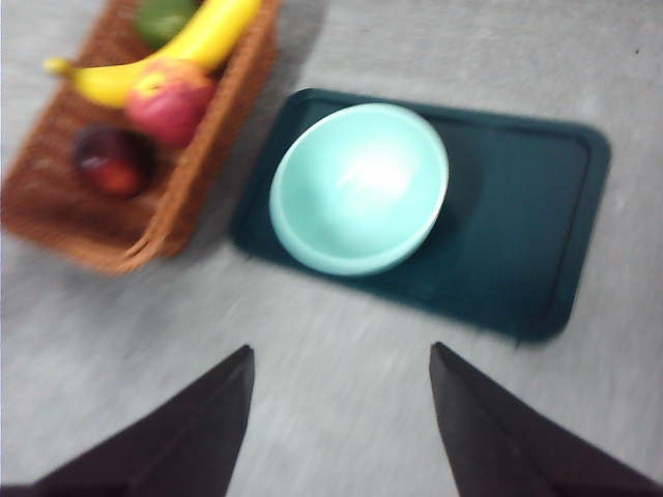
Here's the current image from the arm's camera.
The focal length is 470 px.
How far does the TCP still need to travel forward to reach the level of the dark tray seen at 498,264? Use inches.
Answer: 7.7 inches from the fingertips.
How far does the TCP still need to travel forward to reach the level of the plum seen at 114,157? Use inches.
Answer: 11.5 inches from the fingertips.
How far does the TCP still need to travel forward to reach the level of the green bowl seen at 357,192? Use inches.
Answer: 10.3 inches from the fingertips.
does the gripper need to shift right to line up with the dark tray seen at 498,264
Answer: Yes.
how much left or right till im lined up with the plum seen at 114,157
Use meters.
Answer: I'd say 0.190 meters to the left.
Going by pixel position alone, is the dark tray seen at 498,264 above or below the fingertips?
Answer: The dark tray seen at 498,264 appears above the fingertips in the image.
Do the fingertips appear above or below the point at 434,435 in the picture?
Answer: The fingertips appear above the point at 434,435 in the picture.
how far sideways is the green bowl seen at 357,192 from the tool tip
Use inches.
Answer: I'd say 0.6 inches to the right.
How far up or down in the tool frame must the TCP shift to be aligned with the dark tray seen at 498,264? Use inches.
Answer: It's 2.3 inches down in the gripper's frame.
